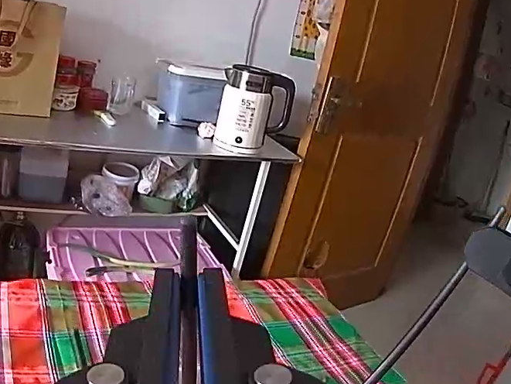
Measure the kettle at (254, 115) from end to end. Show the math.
Actual size ≈ 23.9 cm
Edge pixels: (248, 151), (262, 69)
Size in the image = sqrt((262 - 248)^2 + (151 - 69)^2) = 83 px
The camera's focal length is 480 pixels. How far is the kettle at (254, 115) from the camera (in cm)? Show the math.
Depth = focal length * actual size / size in the image = 480 * 23.9 / 83 = 138.2 cm
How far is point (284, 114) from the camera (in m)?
1.384
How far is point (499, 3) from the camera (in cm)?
295.5
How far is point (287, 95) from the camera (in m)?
1.365
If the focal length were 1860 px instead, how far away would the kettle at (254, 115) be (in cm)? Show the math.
Depth = focal length * actual size / size in the image = 1860 * 23.9 / 83 = 535.6 cm
